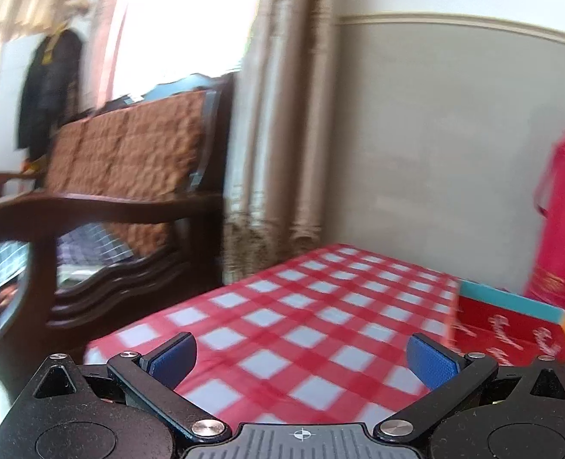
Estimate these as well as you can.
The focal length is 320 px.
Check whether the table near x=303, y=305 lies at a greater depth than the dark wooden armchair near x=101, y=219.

Nope.

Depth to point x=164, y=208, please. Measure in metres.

0.608 metres.

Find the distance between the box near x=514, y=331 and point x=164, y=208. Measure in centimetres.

62.5 centimetres.

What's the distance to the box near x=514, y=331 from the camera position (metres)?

0.309 metres.

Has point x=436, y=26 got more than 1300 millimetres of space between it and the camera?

Nope.

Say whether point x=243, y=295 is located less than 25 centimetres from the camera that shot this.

Nope.

